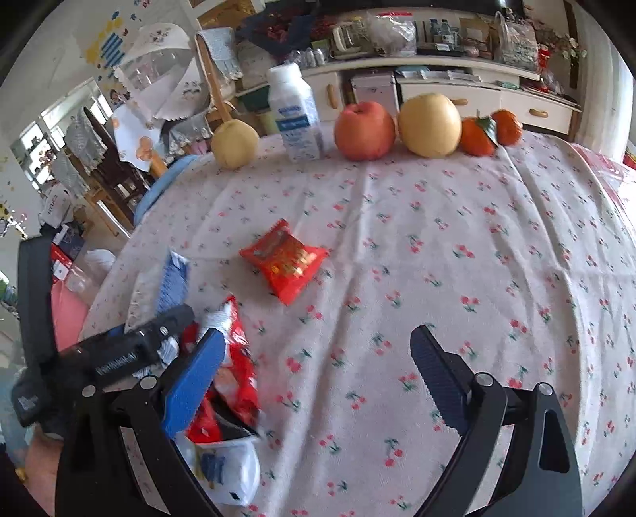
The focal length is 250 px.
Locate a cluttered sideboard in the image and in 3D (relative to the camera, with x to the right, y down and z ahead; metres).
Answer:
(477, 92), at (0.789, -0.856, 0.804)

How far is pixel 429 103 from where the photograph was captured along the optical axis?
0.204 m

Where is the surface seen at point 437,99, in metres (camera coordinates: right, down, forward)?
(0.129, -0.179, 0.200)

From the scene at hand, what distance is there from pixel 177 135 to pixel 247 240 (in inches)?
56.77

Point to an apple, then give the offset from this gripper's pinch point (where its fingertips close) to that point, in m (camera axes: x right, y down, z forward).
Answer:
[364,129], offset (0.048, -0.183, 0.108)

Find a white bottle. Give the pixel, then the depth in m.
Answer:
(296,115), 0.257 m

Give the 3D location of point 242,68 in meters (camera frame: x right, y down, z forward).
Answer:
(-0.472, -1.189, 1.089)

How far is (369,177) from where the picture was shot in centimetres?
25.6

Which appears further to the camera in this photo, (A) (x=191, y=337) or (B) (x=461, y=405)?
(A) (x=191, y=337)

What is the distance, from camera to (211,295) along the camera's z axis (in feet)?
0.703

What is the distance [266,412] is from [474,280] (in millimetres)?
175

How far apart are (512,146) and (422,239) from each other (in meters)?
0.235

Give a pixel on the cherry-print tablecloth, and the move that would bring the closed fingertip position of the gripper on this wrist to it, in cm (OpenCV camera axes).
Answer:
(437, 278), offset (8.6, -2.5, 3.6)

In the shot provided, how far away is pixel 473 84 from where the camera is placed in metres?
0.783

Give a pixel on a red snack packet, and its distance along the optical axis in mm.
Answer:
(284,261), 189 mm

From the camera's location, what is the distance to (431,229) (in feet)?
0.633

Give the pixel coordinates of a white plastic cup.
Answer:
(227, 465)

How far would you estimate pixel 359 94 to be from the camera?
3.283 ft

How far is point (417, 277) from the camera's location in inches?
6.74

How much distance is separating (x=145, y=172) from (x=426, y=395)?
1.616 meters

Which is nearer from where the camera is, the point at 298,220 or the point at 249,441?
the point at 249,441

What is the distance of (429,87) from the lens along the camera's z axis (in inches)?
34.79

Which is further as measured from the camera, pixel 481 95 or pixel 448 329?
pixel 481 95
